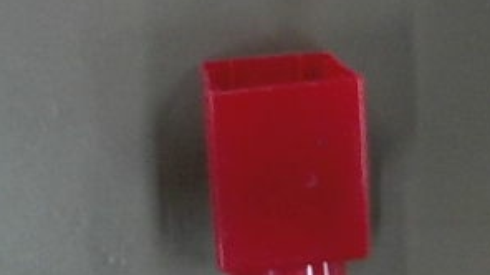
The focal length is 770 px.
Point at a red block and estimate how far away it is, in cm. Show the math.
Position in the image: (285, 115)
Edge pixels: (212, 201), (366, 192)
Size in the image = √((366 - 212)² + (201 - 192)²) = 154 px
Real size ≈ 3.0 cm
Distance = focal length · real size / size in the image = 770 · 3.0 / 154 = 15.0 cm
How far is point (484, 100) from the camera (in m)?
0.184
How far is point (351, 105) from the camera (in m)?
0.148
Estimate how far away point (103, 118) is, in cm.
17.8
